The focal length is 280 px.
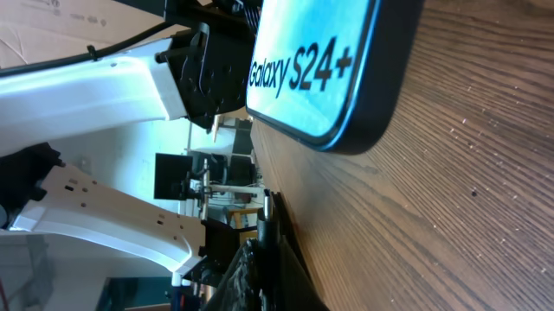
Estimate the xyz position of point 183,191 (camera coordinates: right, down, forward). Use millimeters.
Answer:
(-931, 382, 2885)

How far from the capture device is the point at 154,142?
401.8cm

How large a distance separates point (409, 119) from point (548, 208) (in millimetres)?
119

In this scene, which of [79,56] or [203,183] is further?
[203,183]

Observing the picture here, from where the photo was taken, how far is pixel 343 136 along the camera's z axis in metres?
0.042

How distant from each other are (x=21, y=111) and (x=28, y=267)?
5.470 metres

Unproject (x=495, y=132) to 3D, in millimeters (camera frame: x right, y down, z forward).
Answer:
(139, -14, 174)

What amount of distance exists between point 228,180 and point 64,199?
3340mm

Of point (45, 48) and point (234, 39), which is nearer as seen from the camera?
point (234, 39)

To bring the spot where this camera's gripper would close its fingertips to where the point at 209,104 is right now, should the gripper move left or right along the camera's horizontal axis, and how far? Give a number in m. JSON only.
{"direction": "left", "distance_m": 0.053}

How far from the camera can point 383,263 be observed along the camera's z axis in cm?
25.8

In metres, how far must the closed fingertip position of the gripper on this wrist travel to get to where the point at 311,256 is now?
0.330

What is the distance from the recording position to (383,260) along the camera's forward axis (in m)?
0.258

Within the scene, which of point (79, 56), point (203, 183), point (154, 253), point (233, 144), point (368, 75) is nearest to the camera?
point (368, 75)

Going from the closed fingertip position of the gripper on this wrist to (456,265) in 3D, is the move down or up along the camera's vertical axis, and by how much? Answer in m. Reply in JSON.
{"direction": "down", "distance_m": 0.041}

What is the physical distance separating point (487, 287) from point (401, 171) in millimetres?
105

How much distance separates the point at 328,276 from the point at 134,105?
0.290m

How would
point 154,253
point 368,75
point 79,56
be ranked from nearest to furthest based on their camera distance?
point 368,75 → point 79,56 → point 154,253

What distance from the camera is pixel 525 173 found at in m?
0.157

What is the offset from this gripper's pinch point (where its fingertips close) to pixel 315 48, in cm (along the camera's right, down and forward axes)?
(0.8, -5.5, -4.2)

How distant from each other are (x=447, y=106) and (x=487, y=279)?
4.69 inches

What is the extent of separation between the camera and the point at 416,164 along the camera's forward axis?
233 mm

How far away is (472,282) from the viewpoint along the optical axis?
17.8cm

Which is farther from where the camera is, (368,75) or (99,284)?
(99,284)

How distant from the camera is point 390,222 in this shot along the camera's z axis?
10.03 inches

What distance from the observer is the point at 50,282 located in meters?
4.324

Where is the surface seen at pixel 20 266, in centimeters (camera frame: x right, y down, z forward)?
(-368.5, 163.1, 403.8)
